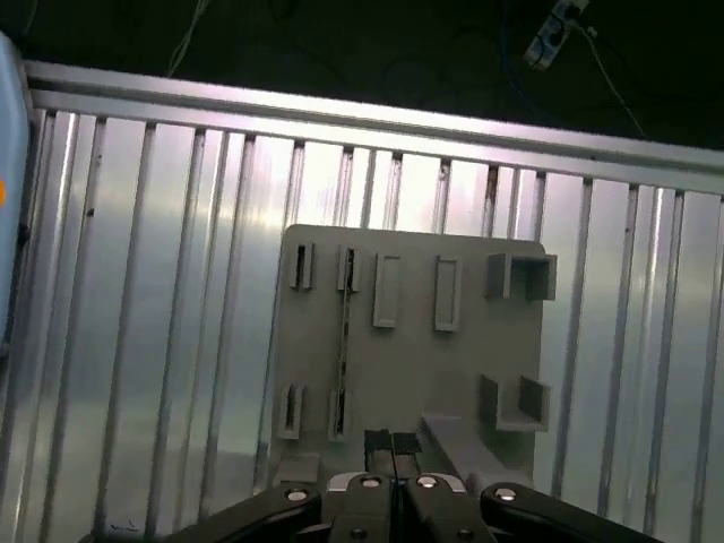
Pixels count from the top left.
point (134, 274)/point (445, 438) closer to camera: point (445, 438)
point (476, 148) camera range (cm): 36.4
point (157, 329)/point (516, 66) closer to camera: point (157, 329)
real distance point (575, 205) to point (476, 148) (cm): 9.4
point (102, 33) z-depth (cm): 117.3
lens-to-point (575, 205) distance (cm): 36.6
